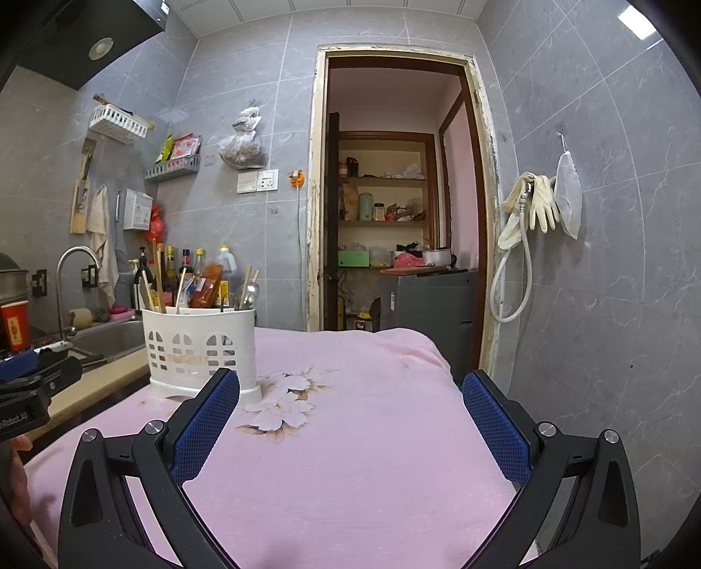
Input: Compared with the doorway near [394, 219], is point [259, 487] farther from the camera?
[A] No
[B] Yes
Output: [A] No
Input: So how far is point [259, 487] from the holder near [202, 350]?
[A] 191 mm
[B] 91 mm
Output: [A] 191 mm
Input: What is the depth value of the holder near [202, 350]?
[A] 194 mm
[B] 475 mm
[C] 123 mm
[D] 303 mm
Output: [D] 303 mm
